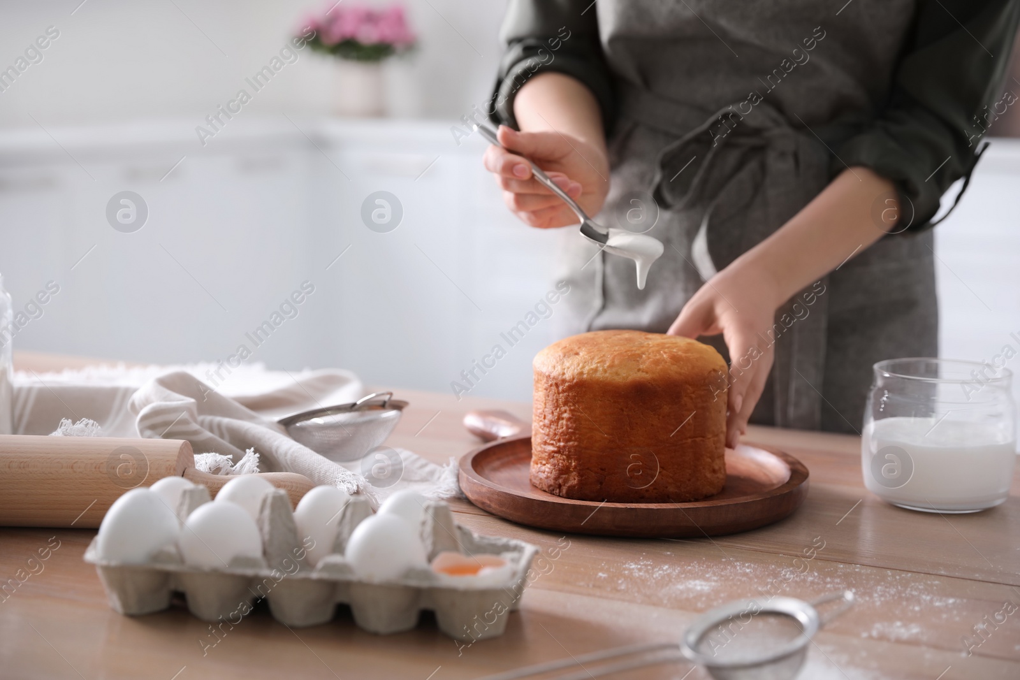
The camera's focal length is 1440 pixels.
Question: What's the camera depth reading for the white kitchen towel at (x=222, y=417) in cm? No need to be exact.
Answer: 112

Question: What's the camera depth reading for the egg carton at (x=326, y=578) in cm? No need to be exact.
Answer: 84

Question: What's the camera depth reading for the small strainer at (x=346, y=426) in cm? No need to be exact.
Answer: 110

Question: What's the camera depth reading for the round wooden plate at (x=708, y=517) in cm? No need to be exact.
Answer: 100

Question: What's the camera depth reading for the metal spoon at (x=554, y=188) in cm? No need to be exact.
Answer: 116

